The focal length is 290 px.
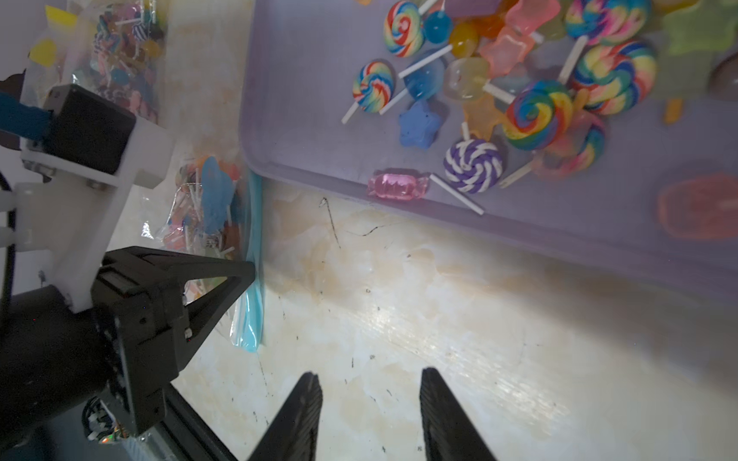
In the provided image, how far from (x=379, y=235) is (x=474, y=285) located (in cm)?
6.3

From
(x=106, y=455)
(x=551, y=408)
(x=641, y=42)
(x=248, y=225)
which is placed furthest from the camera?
(x=106, y=455)

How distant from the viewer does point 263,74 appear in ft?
0.764

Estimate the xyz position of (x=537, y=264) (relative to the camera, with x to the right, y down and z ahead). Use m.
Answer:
(0.083, 0.015, 0.143)

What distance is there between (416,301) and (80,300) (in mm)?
177

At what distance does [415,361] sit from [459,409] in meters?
0.106

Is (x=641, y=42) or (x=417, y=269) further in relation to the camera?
(x=417, y=269)

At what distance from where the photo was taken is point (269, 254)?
0.783 feet

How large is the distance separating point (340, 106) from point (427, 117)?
69mm

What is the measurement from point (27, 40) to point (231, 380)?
2.074 ft

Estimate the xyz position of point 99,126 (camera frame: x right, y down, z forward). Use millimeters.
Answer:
(-127, -46, 135)

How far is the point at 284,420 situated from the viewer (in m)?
0.074

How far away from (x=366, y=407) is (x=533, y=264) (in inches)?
5.36

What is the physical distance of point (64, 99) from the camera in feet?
0.415

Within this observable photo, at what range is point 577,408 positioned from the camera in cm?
13.6

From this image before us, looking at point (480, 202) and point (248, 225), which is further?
point (248, 225)

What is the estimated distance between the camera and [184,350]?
17.2 centimetres

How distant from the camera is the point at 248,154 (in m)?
0.231

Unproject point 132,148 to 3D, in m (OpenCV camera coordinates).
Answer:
(-0.119, -0.039, 0.145)

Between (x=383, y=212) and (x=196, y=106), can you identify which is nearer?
(x=383, y=212)

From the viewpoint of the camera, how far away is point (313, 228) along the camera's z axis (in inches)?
8.45

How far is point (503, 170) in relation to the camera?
5.77 inches

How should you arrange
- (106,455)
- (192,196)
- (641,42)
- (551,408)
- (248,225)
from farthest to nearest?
(106,455) → (192,196) → (248,225) → (551,408) → (641,42)
